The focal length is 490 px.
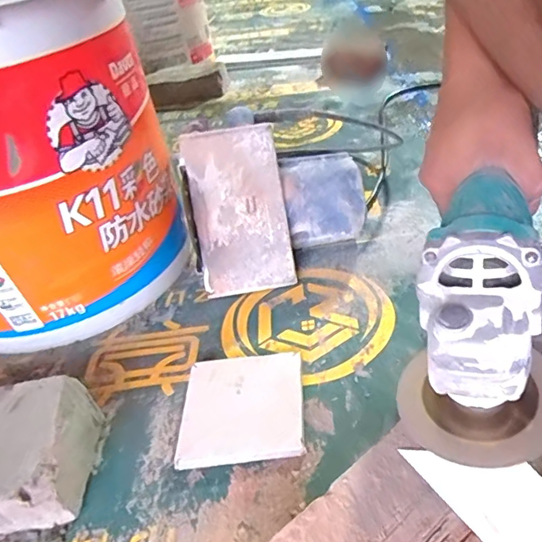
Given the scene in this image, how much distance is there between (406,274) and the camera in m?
0.513

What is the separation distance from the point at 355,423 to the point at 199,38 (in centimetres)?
106.5

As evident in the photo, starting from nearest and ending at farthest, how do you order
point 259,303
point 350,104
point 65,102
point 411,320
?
point 65,102
point 411,320
point 259,303
point 350,104

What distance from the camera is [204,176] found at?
0.530 metres

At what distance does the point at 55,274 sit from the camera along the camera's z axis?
47.4 centimetres

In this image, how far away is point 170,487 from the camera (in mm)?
376

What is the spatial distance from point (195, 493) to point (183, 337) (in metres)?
0.167

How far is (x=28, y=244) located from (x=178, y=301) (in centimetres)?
15.5

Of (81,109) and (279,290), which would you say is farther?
(279,290)

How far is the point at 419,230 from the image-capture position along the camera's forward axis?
568 millimetres

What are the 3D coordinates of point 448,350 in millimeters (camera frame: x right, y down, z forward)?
(94, 42, 245)

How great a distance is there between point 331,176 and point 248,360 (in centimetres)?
22.2

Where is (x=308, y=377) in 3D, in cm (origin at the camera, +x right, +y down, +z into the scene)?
(3.5, 9.5, 42.9)

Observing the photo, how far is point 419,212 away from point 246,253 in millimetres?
230

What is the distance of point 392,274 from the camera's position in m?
0.515

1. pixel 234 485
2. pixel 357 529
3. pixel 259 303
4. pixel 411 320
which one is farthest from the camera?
pixel 259 303

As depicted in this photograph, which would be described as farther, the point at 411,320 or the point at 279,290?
the point at 279,290

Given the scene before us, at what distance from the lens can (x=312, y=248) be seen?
1.877ft

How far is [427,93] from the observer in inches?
35.37

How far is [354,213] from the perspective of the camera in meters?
0.536

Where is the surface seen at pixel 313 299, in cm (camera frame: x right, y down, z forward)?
(4.7, 3.0, 50.9)

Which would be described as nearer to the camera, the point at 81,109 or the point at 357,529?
the point at 357,529

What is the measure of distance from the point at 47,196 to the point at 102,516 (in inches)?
10.06
